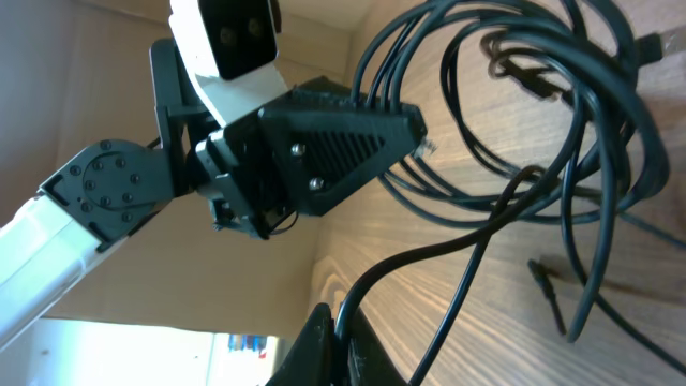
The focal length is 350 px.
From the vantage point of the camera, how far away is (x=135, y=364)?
2.002 metres

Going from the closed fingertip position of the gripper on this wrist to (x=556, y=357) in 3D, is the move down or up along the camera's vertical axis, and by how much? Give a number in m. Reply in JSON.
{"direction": "down", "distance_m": 0.069}

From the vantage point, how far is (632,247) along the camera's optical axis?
18.5 cm

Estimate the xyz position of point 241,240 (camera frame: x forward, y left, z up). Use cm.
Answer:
(82.9, 23.3, -11.6)

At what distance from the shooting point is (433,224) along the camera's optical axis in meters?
0.377

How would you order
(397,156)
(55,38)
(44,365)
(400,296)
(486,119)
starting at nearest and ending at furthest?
(397,156) < (486,119) < (400,296) < (55,38) < (44,365)

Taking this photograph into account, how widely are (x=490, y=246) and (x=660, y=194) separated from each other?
0.415 feet

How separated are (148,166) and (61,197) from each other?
0.057 metres

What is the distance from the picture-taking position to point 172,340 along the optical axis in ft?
6.727

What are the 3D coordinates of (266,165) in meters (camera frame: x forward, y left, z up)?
(0.187, 0.039, 0.014)

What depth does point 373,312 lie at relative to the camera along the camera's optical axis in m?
0.490

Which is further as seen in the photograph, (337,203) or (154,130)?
(154,130)

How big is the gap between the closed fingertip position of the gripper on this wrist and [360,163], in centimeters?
8.8

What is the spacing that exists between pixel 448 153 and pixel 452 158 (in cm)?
1.2

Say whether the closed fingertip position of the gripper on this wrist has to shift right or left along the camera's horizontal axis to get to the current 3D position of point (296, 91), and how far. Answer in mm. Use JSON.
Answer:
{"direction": "left", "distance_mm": 23}

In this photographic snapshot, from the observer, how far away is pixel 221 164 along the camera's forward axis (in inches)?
7.03

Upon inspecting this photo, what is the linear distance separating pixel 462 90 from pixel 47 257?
38.1 cm

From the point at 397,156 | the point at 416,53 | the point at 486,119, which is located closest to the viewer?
the point at 397,156

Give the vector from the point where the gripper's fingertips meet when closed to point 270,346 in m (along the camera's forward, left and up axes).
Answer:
(2.052, 0.427, -0.925)

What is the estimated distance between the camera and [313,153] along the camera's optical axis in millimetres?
177

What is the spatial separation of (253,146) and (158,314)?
778 millimetres

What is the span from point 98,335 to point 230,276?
1.683m

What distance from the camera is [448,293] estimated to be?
334mm

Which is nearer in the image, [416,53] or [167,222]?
[416,53]

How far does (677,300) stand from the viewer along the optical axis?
163 mm

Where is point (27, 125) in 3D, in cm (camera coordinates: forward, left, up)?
(73.5, 66.7, 14.1)

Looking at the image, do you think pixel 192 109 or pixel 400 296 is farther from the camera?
pixel 400 296
